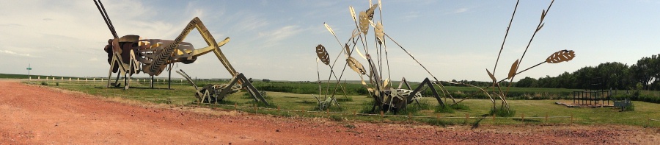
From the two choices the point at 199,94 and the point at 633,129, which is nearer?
the point at 633,129

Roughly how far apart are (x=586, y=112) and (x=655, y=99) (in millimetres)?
9670

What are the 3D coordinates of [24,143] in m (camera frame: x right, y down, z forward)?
(-5.71, 1.32, 8.13)

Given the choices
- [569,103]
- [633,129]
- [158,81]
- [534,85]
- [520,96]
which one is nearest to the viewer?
[633,129]

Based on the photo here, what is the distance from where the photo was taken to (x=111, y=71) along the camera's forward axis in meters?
31.8

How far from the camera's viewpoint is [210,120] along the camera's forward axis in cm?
1264

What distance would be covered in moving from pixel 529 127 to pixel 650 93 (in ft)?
78.2

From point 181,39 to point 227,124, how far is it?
1627 cm

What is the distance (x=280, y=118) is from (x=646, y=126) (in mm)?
10171

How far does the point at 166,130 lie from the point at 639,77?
2325 inches

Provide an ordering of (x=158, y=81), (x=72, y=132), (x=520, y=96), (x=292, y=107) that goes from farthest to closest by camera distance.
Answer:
(x=158, y=81) → (x=520, y=96) → (x=292, y=107) → (x=72, y=132)

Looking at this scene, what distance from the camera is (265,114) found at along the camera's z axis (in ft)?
47.3

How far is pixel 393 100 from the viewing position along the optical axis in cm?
1433

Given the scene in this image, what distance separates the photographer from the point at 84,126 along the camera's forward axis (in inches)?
402

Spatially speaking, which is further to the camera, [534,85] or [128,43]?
[534,85]

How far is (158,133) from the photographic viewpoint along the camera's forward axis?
9.73 m

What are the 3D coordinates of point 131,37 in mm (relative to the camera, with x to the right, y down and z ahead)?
(-13900, -2467, 30484)

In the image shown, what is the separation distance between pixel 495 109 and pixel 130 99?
15596 mm

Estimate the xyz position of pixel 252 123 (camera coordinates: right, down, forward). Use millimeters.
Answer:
(-2142, 1401, 12047)

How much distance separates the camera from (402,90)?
14859mm

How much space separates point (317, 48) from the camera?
17.1m

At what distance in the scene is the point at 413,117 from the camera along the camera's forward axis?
12.8m
